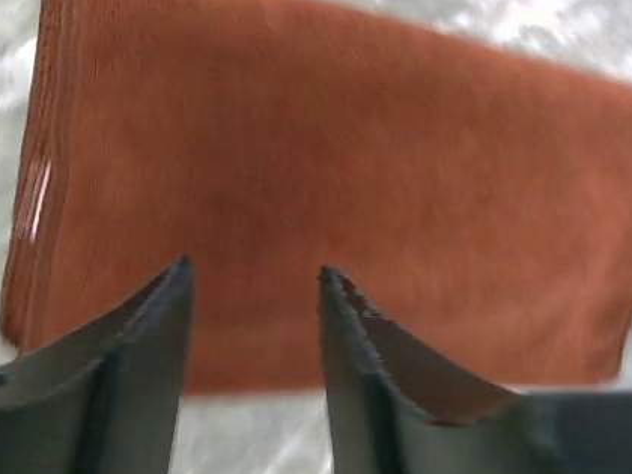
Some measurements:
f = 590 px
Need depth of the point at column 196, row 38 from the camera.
7.1 in

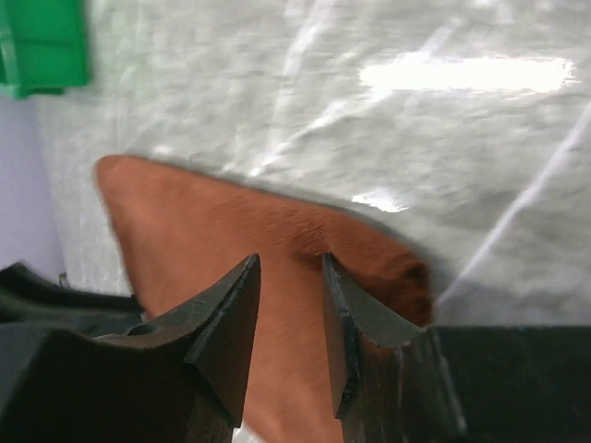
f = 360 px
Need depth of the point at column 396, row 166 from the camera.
5.2 in

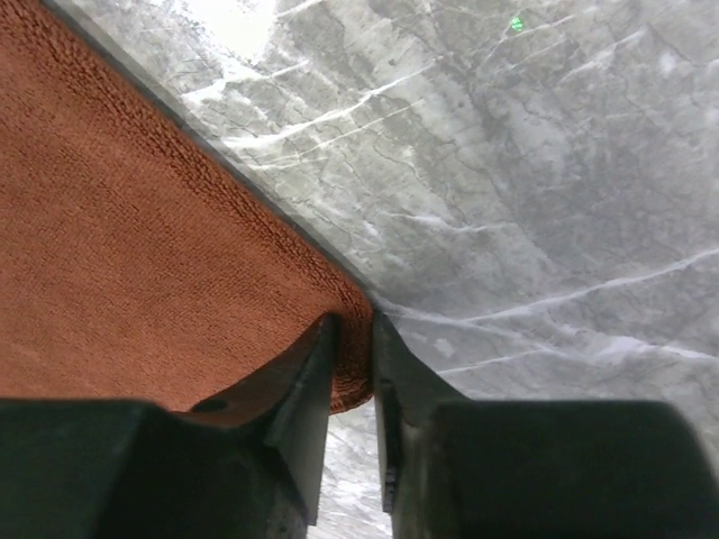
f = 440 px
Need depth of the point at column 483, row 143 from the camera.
4.4 in

